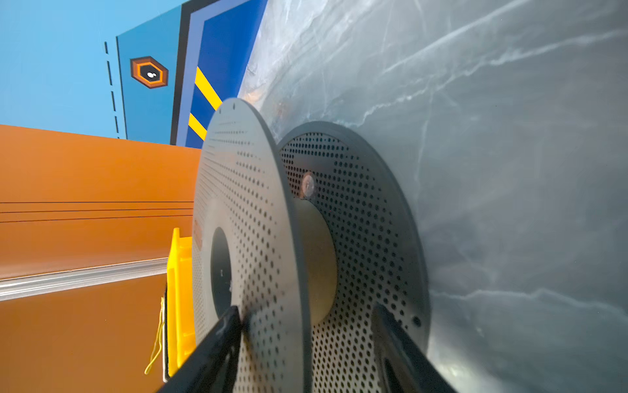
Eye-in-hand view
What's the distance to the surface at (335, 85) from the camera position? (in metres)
Close to 0.150 m.
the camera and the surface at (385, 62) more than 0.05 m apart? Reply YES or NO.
YES
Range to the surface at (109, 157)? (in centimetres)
The depth is 40.4 cm.
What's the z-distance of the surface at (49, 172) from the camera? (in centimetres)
Roughly 39.1 cm.
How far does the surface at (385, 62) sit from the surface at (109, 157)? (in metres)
0.494 m
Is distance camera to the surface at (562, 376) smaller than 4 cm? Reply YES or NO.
NO
